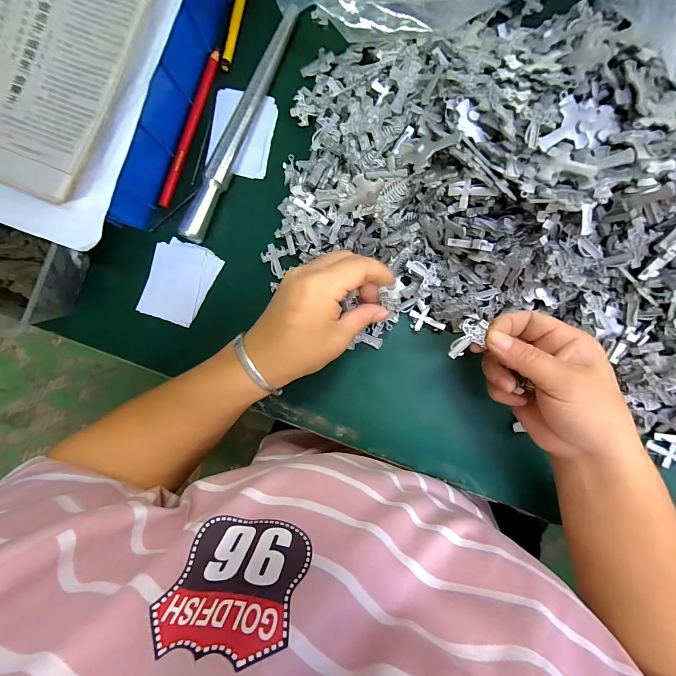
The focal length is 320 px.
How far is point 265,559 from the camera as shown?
0.490ft

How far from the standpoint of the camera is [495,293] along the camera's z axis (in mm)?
285

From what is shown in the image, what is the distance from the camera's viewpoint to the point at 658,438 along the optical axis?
0.29 metres

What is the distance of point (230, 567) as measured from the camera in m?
0.15

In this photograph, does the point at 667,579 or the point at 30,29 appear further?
the point at 30,29

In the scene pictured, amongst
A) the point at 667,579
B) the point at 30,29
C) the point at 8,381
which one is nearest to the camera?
the point at 667,579

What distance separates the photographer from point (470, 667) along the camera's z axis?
151 mm

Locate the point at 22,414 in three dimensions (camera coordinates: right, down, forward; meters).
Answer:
(-1.173, 0.283, 1.198)

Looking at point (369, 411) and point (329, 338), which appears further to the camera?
point (369, 411)

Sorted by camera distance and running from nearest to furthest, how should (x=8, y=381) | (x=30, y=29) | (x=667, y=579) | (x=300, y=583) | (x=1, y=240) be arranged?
(x=300, y=583)
(x=667, y=579)
(x=30, y=29)
(x=1, y=240)
(x=8, y=381)

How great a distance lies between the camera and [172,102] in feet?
0.98

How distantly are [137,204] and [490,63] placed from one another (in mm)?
317

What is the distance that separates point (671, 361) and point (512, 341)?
15.6cm

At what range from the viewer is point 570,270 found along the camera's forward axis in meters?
0.26

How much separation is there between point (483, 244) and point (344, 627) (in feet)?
0.85

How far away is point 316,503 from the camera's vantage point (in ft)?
0.61

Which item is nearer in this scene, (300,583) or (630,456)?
(300,583)

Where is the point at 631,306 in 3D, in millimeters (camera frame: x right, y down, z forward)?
(246, -27, 271)

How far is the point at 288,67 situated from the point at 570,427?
398 millimetres

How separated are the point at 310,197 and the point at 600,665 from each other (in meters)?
0.35

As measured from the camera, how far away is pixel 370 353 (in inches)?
12.30

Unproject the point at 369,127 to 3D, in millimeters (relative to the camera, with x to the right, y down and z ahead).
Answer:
(26, -176, 269)

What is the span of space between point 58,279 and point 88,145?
143 mm
